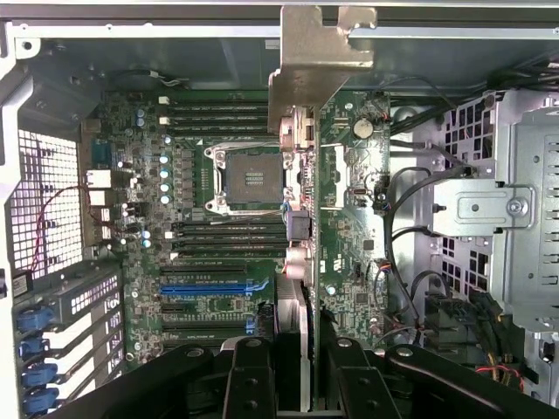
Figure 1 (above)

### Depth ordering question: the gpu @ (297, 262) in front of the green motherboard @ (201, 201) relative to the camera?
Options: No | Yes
Yes

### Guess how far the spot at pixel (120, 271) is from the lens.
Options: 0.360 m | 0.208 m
0.360 m

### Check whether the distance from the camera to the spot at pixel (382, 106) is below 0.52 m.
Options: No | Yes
Yes

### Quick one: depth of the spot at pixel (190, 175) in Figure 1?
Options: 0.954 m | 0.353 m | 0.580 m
0.353 m

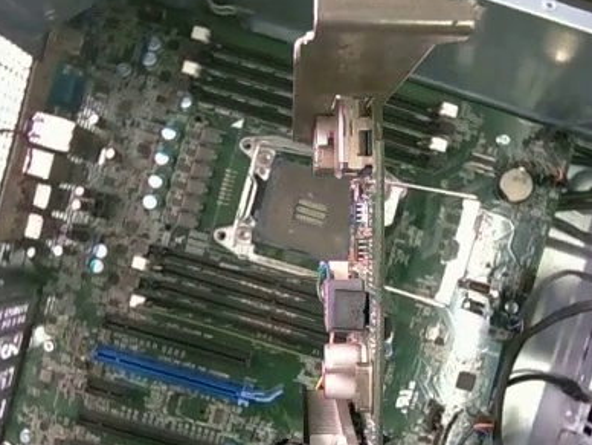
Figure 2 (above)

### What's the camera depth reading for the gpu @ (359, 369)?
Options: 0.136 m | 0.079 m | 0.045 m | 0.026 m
0.136 m

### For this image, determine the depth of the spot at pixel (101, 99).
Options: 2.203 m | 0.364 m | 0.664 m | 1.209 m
0.364 m

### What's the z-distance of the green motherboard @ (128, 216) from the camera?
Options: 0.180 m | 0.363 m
0.363 m

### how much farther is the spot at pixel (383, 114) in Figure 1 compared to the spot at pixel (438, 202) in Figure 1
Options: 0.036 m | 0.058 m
0.058 m

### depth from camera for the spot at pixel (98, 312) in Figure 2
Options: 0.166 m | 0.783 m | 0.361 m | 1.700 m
0.361 m

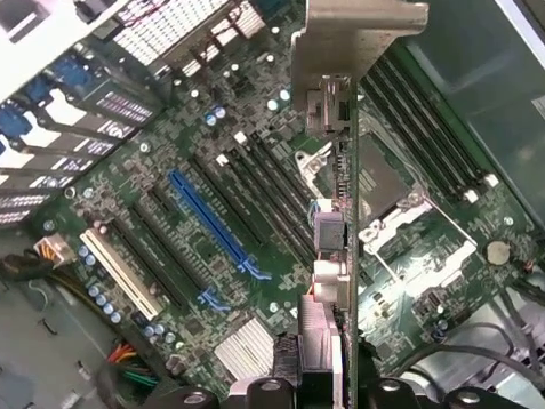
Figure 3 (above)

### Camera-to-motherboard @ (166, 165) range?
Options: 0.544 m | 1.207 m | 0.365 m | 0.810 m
0.365 m

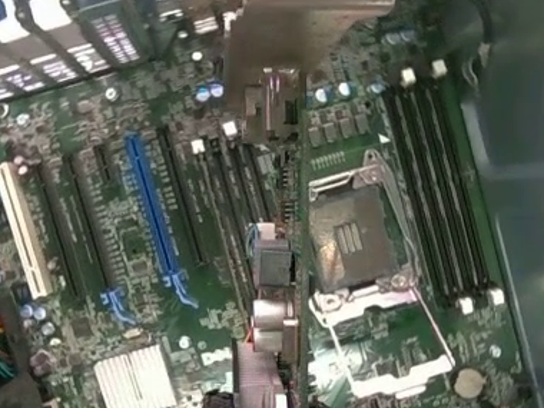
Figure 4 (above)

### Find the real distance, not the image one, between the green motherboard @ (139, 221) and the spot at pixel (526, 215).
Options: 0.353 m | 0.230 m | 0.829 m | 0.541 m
0.230 m

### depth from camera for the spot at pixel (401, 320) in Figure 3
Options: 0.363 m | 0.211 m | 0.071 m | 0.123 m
0.363 m

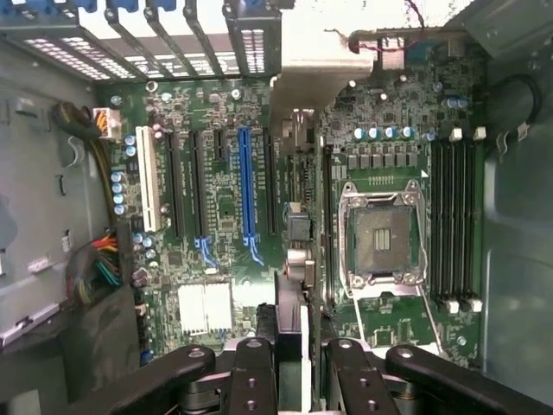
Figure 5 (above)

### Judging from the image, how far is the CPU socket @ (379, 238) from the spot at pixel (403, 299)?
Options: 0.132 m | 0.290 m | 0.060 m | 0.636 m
0.060 m

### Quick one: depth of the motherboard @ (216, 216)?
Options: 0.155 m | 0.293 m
0.293 m

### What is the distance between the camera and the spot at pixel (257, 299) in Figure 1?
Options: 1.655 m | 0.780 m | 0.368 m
0.368 m

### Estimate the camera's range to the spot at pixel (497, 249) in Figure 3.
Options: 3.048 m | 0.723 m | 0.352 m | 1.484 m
0.352 m

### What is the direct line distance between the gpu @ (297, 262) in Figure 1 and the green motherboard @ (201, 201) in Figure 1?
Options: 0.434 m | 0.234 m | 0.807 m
0.234 m

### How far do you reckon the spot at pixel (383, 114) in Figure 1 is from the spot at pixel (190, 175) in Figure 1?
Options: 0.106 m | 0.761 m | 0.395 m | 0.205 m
0.205 m

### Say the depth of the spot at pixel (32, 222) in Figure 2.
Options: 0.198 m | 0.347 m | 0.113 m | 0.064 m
0.347 m

